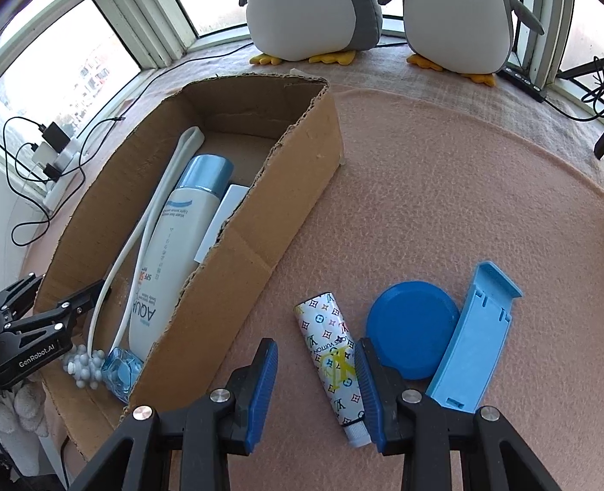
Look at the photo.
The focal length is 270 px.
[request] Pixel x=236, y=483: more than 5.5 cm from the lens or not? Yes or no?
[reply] yes
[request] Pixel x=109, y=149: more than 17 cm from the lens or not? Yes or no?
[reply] yes
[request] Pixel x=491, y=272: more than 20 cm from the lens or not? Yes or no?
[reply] no
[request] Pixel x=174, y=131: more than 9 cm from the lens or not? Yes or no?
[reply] yes
